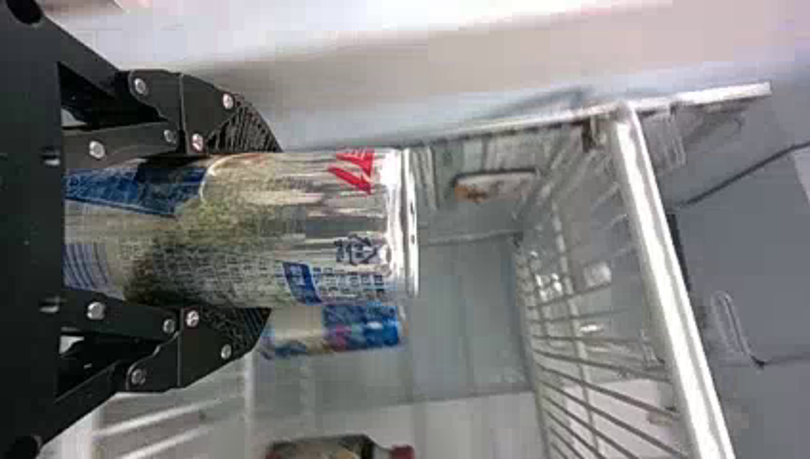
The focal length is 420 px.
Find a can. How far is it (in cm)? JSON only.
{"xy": [251, 230], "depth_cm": 12.8}
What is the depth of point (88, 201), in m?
0.13
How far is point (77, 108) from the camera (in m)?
0.11
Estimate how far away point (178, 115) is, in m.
0.13
